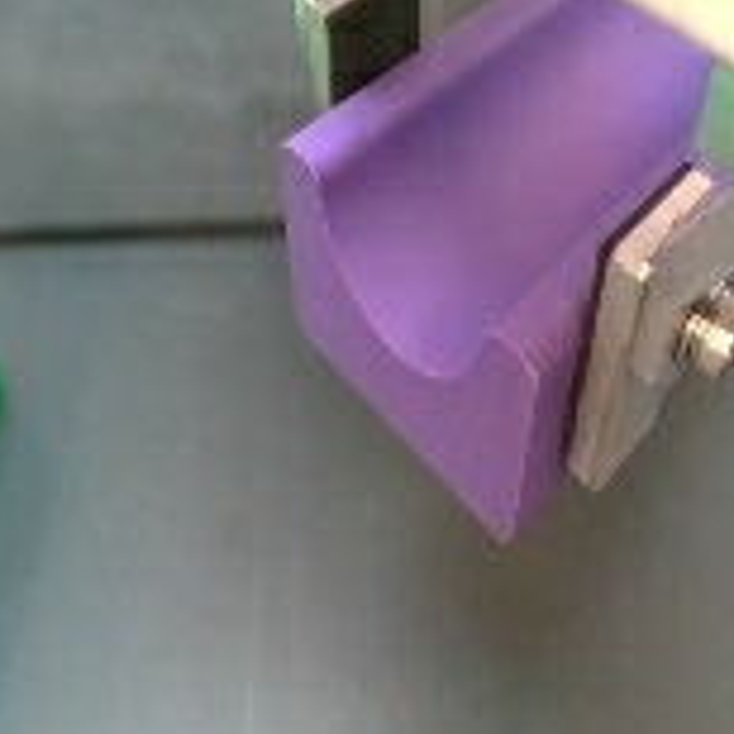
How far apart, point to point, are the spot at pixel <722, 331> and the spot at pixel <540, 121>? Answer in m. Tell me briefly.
Straight line: 0.080 m.
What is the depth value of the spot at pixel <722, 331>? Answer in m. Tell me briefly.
Around 0.101 m.
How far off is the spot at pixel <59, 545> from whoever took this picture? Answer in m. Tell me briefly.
Around 0.241 m.
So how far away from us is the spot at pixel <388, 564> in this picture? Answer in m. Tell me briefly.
Somewhere near 0.230 m.
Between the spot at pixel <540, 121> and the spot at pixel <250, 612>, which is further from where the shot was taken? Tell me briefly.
The spot at pixel <250, 612>, by depth.
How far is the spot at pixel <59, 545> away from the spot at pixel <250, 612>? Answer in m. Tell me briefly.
Around 0.065 m, point to point.
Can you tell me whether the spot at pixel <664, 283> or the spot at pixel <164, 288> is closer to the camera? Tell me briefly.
It looks like the spot at pixel <664, 283> is nearer.
